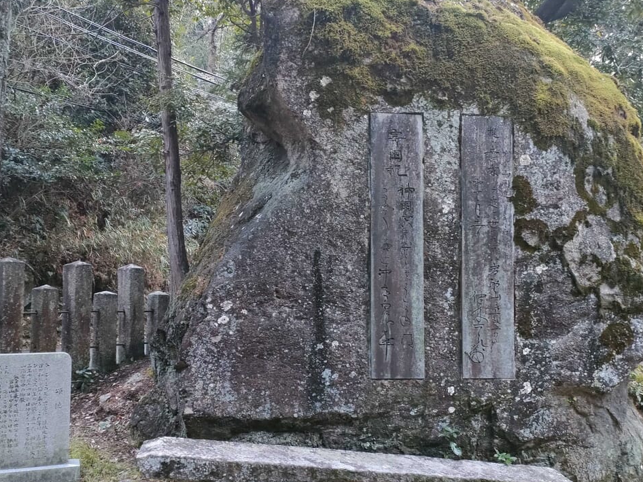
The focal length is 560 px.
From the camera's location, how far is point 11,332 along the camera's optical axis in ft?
20.8

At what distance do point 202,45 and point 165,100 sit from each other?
18.9 meters

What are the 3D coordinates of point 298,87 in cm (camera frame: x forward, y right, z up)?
(442, -19, 120)

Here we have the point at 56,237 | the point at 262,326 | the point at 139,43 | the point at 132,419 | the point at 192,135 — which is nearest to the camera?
the point at 262,326

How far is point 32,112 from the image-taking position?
1117cm

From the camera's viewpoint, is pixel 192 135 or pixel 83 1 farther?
pixel 83 1

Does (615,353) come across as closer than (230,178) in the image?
Yes

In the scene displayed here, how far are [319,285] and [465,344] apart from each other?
1.23 meters

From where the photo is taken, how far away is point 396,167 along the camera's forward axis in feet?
14.7

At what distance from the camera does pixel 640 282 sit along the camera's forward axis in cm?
461

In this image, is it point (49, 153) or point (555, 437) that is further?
point (49, 153)

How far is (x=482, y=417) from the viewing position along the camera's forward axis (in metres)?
4.35

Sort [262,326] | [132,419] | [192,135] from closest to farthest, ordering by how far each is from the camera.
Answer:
[262,326] < [132,419] < [192,135]

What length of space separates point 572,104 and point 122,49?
457 inches

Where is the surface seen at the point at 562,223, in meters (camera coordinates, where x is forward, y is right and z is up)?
(4.58, 1.94, 0.14)

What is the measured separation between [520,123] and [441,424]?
2522 millimetres

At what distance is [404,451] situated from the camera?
420 cm

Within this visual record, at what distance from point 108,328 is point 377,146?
430 centimetres

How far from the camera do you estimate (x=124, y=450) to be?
4753mm

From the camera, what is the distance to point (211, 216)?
1295 centimetres

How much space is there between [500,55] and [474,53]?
235mm

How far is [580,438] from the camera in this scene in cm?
438

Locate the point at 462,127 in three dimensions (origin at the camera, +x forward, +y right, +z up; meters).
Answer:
(4.62, 1.14, 0.92)
